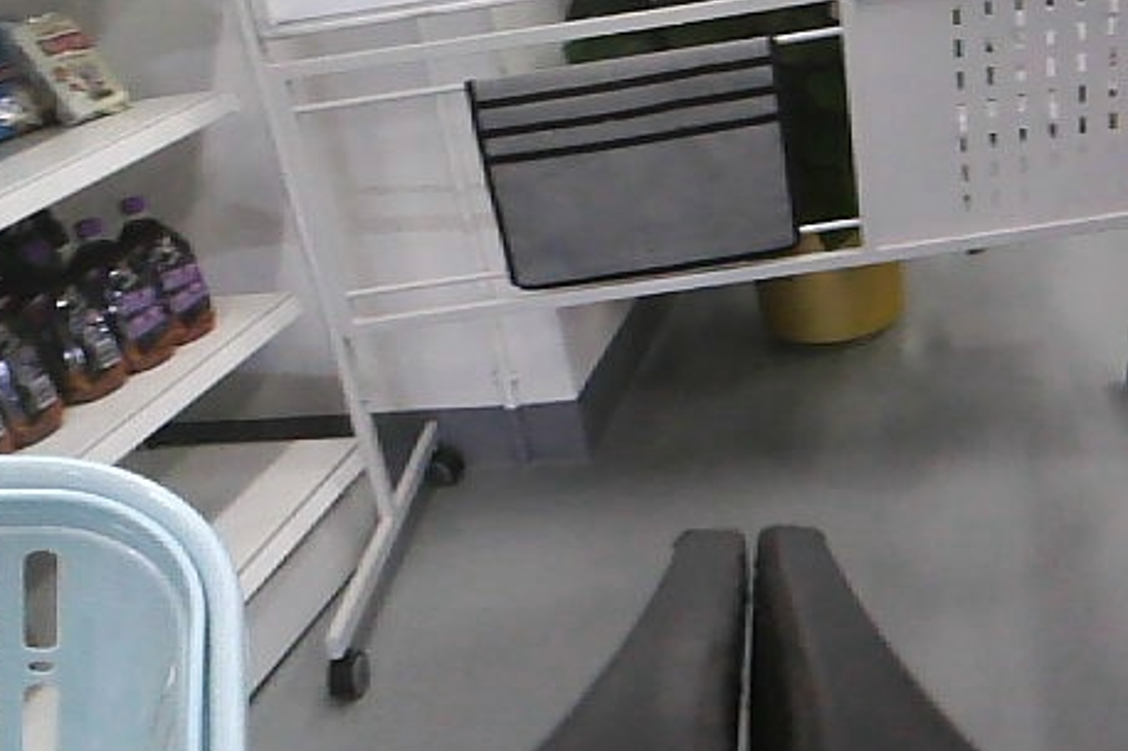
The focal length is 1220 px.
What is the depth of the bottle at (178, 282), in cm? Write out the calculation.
Real size ~ 20.5 cm
Opposite edges: (125, 198), (208, 330)
Apparent size = sqrt((208 - 125)**2 + (330 - 198)**2) = 156 px
Depth = focal length * real size / apparent size = 1220 * 20.5 / 156 = 160.3 cm
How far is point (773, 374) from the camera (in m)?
2.020
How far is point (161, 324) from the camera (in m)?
1.629
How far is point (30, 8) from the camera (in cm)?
180.2
